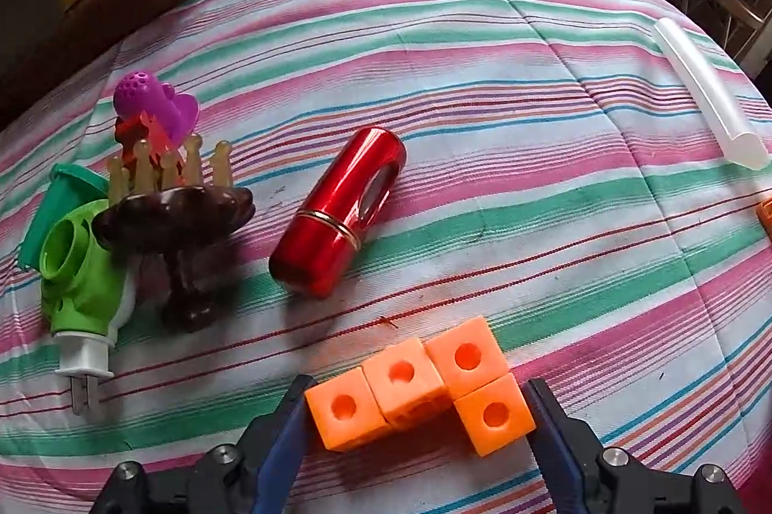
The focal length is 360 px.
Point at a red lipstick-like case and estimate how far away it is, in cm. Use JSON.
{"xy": [339, 214], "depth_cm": 12.0}
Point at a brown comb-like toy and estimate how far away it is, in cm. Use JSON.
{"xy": [180, 217], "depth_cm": 9.2}
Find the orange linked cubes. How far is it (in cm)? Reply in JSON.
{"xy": [422, 394], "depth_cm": 10.0}
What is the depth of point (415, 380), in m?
0.102
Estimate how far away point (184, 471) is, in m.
0.064
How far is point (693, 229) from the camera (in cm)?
15.1
